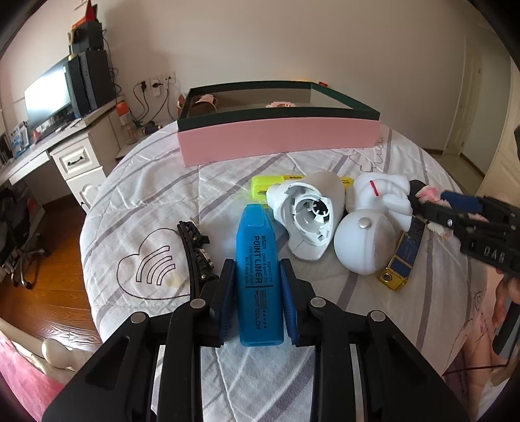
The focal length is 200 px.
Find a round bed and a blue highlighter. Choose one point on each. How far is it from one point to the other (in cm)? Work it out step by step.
Round bed: at (136, 182), depth ≈ 19.6 cm
Blue highlighter: at (258, 276), depth ≈ 10.5 cm
Gap across the image ≈ 15.1 cm
Depth gap = 19.6 - 10.5 = 9.1 cm
Straight-line distance = √(gap across the image² + depth gap²) = √(15.1² + 9.1²) = 17.6 cm
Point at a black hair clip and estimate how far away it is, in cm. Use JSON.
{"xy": [193, 248], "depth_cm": 12.9}
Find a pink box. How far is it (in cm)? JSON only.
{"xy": [279, 143], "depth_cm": 22.6}
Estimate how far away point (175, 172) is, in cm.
20.9
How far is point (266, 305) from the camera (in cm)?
9.6
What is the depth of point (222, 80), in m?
1.04
